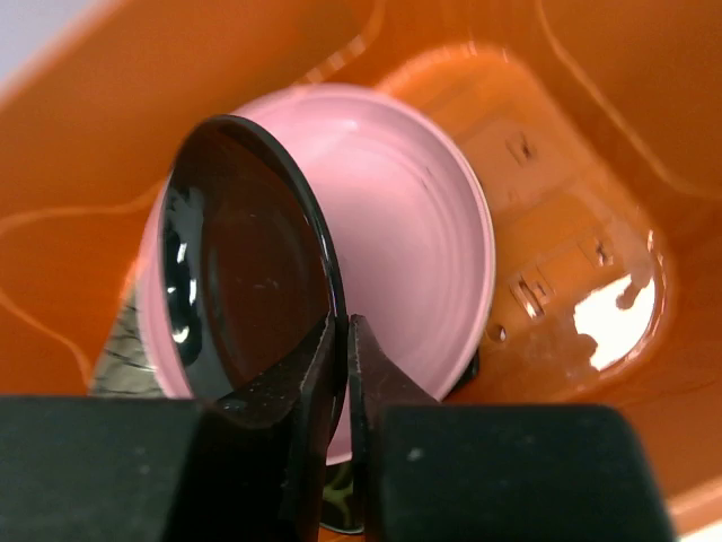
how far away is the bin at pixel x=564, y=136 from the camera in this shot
Depth: 25.9cm.
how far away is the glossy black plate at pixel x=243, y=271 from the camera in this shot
Depth: 19.0cm.
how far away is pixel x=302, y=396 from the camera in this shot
Depth: 8.1cm.
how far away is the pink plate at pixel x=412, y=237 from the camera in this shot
Depth: 21.6cm.
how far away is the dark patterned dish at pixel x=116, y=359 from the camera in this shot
Depth: 30.2cm.
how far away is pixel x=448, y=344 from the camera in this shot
Depth: 20.0cm.
